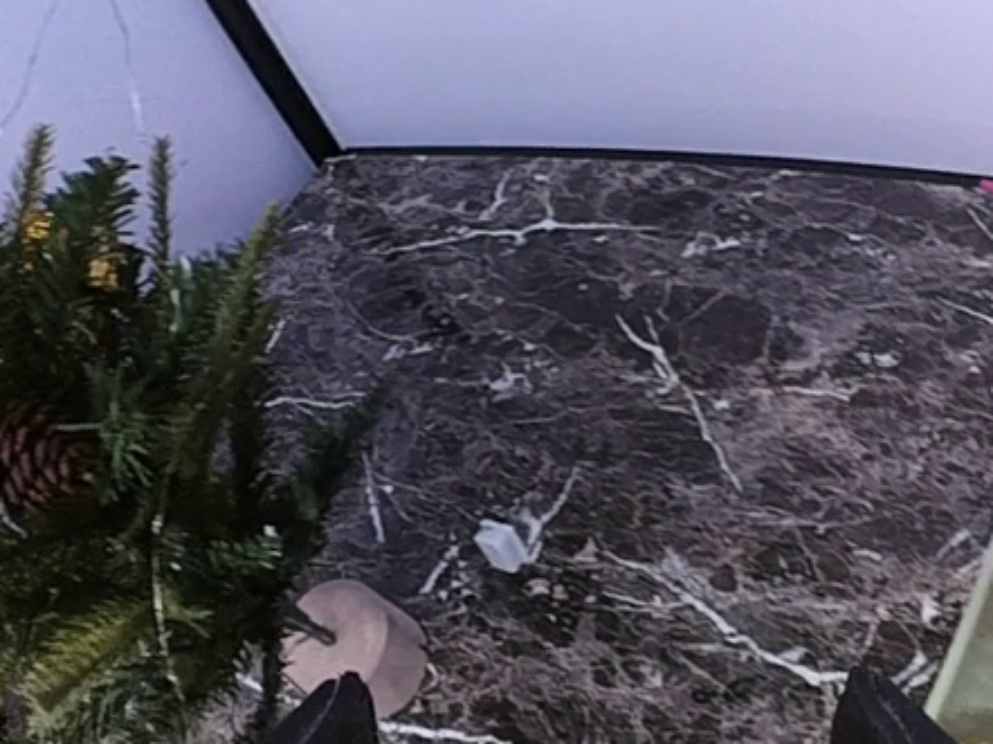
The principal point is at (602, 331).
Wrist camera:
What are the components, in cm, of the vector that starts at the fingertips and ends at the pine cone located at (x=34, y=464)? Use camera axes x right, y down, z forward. [-17.0, -1.2, 9.2]
